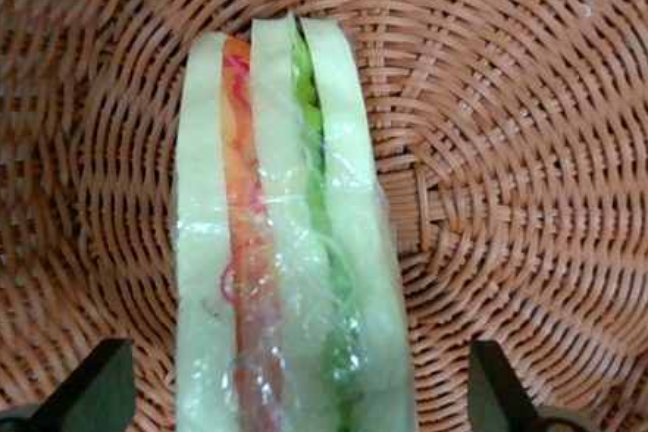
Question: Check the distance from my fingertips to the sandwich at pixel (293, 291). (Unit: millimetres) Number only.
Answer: 46

